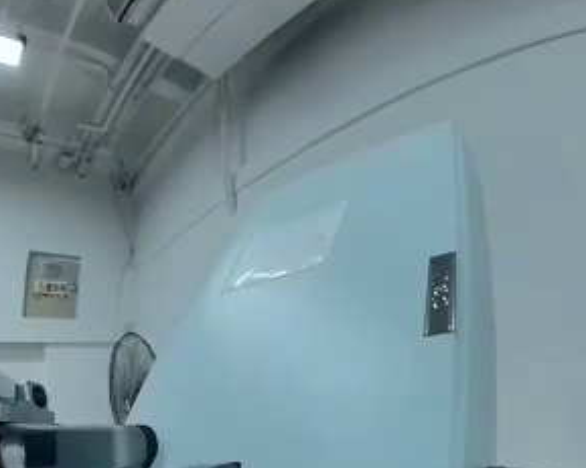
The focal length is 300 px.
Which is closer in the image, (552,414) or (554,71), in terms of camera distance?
(552,414)

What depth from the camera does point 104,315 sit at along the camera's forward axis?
2.97m

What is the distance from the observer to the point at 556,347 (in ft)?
1.85

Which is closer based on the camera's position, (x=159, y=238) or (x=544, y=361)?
(x=544, y=361)

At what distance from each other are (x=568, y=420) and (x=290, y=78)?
6.999 ft

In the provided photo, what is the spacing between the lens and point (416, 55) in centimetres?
124.2

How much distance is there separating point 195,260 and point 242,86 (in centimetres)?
135.0

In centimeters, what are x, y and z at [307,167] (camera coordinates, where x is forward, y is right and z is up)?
(151.8, 6.3, 32.0)

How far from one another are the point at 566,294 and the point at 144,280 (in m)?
3.09

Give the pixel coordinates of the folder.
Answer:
(327, 398)

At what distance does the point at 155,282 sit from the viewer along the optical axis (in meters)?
2.63

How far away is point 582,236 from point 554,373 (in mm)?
384

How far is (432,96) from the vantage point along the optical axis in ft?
3.66

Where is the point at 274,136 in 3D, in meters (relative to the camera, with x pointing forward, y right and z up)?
(1.817, -0.110, 0.552)

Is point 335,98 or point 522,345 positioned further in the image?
point 335,98

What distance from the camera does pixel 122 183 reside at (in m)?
3.64

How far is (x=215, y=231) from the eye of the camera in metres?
2.00

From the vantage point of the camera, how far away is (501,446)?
1.838 ft
